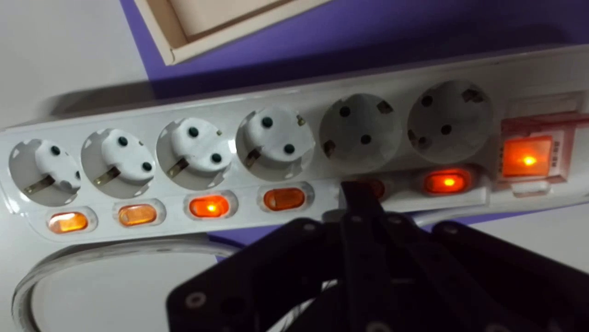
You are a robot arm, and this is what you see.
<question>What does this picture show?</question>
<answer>It shows a white power strip with a row of round sockets and orange switches, with a dark gripper reaching in from the bottom.</answer>
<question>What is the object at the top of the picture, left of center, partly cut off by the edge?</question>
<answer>It is the corner of a shallow, light wood-colored tray or frame.</answer>
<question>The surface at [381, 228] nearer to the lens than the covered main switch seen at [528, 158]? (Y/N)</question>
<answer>Y.</answer>
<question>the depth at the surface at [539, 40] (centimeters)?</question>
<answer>18.1cm.</answer>
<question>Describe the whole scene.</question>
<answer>A long white power strip with six round sockets lies across a white and purple surface, with small orange switches along its lower side and a larger lit switch at its right end. A black gripper reaches in from the bottom over the switches, and a pale cable curves around at the lower left. Part of a light wood-colored tray or frame is visible at the top.</answer>
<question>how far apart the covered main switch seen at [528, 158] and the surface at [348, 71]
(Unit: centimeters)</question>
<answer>10.1cm.</answer>
